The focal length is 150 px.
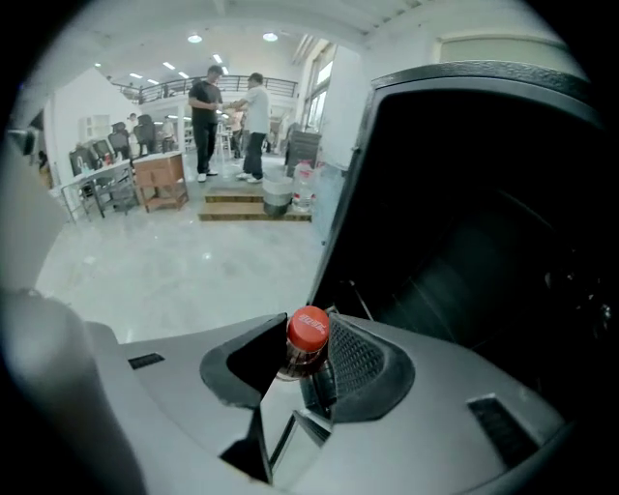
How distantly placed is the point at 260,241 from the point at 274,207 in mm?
466

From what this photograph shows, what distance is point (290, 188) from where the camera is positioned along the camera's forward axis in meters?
1.624

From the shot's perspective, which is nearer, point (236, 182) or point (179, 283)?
point (179, 283)

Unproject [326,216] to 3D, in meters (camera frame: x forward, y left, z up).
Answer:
(1.475, -0.178, 0.274)

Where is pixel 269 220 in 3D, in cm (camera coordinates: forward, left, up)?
(176.5, 49.4, 27.2)

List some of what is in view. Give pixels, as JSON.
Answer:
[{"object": "soda bottle", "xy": [308, 334]}]

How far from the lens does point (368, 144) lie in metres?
0.162

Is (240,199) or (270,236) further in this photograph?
(240,199)

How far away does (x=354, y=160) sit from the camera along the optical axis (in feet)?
0.623

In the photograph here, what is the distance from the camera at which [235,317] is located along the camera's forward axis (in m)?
0.781

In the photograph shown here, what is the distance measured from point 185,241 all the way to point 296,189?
1.378 m

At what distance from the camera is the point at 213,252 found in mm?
1164

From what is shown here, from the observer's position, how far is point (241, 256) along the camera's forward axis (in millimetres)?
1205

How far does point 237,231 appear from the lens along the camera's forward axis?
148.0 centimetres

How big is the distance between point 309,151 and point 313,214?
118.2 centimetres

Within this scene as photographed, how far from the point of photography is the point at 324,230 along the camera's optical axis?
1.525m

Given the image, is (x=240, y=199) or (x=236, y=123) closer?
(x=240, y=199)

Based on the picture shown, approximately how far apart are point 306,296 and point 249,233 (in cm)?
91.9
